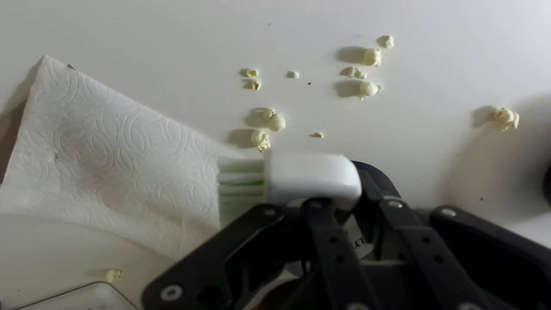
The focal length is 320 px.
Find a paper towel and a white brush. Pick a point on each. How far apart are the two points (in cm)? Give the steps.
Paper towel: at (112, 167), depth ~ 32.4 cm
White brush: at (295, 175), depth ~ 13.5 cm
Offset across the image ~ 17.7 cm
Depth offset = 32.4 - 13.5 = 18.9 cm
Total distance = sqrt(offset across the image**2 + depth offset**2) = sqrt(17.7**2 + 18.9**2) = 25.9 cm
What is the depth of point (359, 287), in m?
0.075
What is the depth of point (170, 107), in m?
0.302
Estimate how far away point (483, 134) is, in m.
0.343
